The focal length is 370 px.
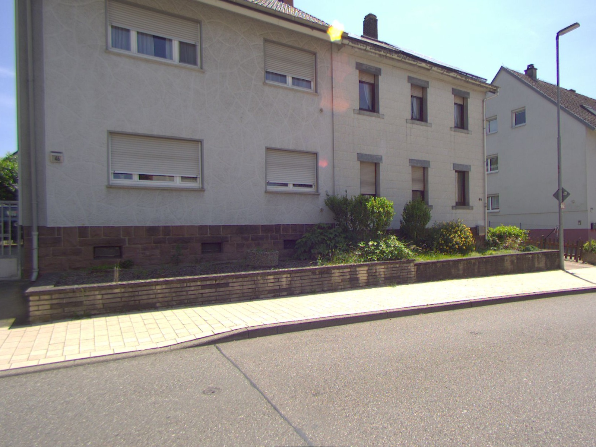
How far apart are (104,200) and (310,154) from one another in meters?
6.01

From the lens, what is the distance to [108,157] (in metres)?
8.93

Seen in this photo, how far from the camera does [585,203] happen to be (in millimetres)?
20794

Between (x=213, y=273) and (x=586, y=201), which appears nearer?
(x=213, y=273)

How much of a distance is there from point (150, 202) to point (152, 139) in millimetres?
1519

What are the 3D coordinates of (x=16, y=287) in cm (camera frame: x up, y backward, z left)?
(-121, -748, 558)

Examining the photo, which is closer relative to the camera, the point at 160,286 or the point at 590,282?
the point at 160,286

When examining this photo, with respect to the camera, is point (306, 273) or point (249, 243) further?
point (249, 243)

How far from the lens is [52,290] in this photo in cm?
555

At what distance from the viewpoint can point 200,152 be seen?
9948mm

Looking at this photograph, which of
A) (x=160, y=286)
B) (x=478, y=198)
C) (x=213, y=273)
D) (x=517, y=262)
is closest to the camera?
(x=160, y=286)

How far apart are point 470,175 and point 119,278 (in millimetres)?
14059

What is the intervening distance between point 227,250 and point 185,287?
378cm

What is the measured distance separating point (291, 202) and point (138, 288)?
5878 mm

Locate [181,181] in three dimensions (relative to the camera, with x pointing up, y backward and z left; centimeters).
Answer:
(107, -981, 307)

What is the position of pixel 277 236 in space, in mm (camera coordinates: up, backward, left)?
(-364, -10993, 596)

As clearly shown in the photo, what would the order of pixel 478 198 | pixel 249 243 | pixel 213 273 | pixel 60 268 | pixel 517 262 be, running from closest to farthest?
pixel 213 273
pixel 60 268
pixel 249 243
pixel 517 262
pixel 478 198

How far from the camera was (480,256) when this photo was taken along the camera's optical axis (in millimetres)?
10664

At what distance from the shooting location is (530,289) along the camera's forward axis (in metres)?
7.81

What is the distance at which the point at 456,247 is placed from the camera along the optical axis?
1141 cm

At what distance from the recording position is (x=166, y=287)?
248 inches

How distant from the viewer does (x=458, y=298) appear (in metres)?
6.88

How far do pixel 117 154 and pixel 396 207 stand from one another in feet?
29.9
